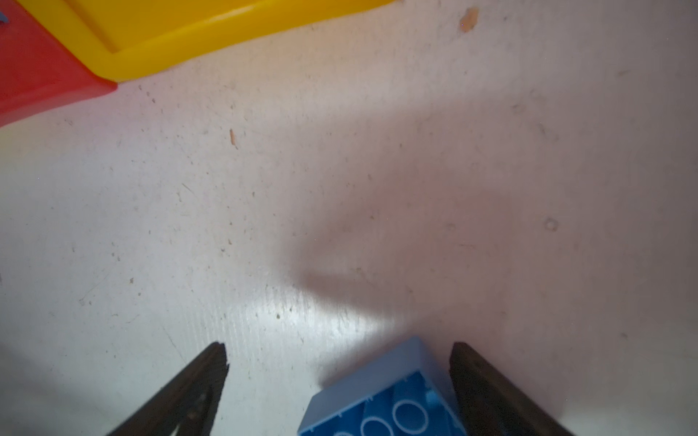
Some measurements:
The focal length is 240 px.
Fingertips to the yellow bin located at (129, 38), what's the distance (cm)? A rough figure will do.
13 cm

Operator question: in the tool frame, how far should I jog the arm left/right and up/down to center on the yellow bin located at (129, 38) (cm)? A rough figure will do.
7 cm to the left; 10 cm up

